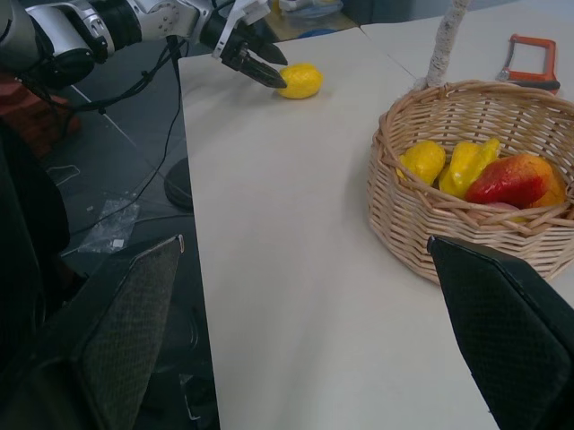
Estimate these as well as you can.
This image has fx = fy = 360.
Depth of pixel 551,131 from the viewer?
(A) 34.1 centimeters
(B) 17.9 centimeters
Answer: (A) 34.1 centimeters
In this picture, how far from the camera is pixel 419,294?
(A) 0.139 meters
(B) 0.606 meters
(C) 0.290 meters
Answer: (C) 0.290 meters
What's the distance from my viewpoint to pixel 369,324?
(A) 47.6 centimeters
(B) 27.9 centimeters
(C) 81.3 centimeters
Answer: (B) 27.9 centimeters
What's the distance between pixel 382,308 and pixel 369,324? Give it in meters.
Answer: 0.018 meters
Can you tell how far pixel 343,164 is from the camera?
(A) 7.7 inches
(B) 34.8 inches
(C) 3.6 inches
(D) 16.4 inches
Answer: (D) 16.4 inches
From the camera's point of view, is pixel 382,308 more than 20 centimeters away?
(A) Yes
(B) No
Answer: (A) Yes
